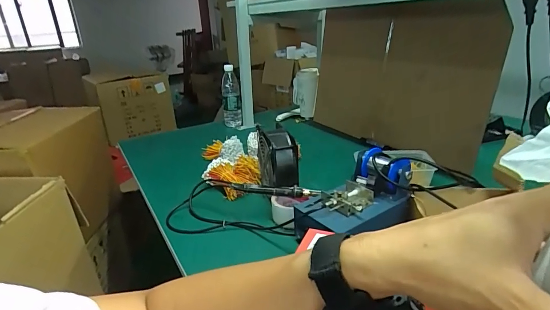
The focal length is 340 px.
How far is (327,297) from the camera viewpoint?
0.22 metres

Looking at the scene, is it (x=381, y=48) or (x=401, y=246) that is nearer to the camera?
(x=401, y=246)

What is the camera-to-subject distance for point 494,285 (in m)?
0.17

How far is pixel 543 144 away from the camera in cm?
17.8

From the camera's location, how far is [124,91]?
205.0cm

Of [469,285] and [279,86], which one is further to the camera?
[279,86]

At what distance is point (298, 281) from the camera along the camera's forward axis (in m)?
0.23

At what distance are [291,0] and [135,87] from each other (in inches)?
57.59

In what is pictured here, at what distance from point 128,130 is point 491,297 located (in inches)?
86.23

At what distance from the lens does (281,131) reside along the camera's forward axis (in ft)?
2.41

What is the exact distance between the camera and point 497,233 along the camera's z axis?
0.598 feet

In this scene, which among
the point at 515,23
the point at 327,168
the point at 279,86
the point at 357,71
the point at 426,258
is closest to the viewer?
the point at 426,258

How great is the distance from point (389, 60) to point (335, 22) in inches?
8.39

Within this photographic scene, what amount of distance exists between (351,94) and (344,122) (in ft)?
0.49

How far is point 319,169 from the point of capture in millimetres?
1018

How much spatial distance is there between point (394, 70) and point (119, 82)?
5.144ft

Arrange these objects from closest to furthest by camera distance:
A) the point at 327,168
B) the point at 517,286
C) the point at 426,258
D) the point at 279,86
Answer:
the point at 517,286 < the point at 426,258 < the point at 327,168 < the point at 279,86

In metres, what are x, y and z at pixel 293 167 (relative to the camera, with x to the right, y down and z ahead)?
(0.038, 0.027, 0.714)

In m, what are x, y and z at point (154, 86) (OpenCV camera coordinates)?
(-0.749, -0.429, 2.098)

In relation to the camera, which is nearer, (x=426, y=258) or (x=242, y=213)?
(x=426, y=258)

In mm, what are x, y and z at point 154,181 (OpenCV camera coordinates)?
(-391, 86, 1090)

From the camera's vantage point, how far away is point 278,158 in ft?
2.35

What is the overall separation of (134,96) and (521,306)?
2203 mm
